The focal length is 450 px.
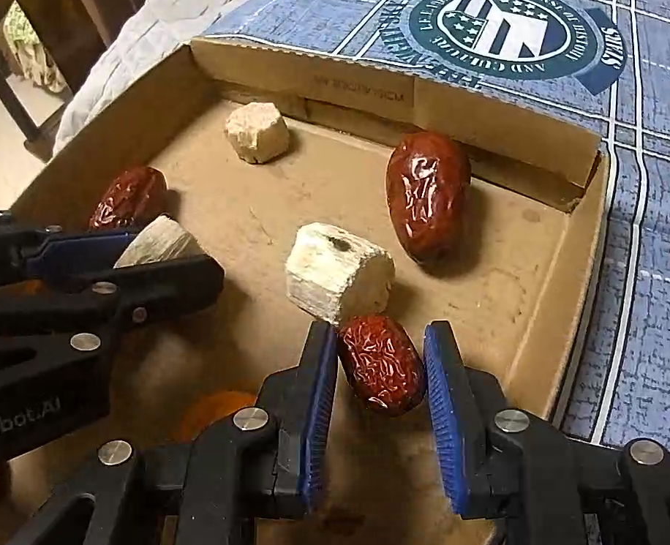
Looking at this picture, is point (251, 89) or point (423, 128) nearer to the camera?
point (423, 128)

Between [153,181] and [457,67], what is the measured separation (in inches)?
6.17

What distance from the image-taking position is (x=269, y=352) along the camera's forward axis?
14.5cm

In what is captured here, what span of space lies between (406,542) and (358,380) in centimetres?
5.1

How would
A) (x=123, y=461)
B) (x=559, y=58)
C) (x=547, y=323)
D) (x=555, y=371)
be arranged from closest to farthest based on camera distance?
(x=123, y=461) < (x=555, y=371) < (x=547, y=323) < (x=559, y=58)

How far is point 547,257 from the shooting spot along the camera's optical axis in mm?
146

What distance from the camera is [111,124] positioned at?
18.5 centimetres

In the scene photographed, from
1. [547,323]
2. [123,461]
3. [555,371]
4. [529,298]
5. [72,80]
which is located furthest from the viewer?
[72,80]

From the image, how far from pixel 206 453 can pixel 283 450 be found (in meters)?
0.01

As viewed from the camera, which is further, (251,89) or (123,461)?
(251,89)

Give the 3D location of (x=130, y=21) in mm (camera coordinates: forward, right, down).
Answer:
(687, -398, -453)

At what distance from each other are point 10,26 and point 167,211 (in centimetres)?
226.9

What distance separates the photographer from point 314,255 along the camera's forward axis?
12.7cm

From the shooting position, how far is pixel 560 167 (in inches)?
5.44

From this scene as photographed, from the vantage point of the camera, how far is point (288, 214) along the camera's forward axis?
0.17 meters

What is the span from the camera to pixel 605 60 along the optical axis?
19.5cm

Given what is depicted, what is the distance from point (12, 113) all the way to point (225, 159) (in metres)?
0.80

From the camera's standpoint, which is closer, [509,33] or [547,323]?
[547,323]

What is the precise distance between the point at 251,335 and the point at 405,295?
5.3 cm

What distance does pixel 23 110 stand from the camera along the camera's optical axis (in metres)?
0.69

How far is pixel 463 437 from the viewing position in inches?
3.00

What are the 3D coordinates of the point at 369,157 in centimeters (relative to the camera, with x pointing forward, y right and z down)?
(18.2, 1.4, -4.7)

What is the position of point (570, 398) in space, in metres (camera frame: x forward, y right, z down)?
(0.123, 0.072, 0.041)
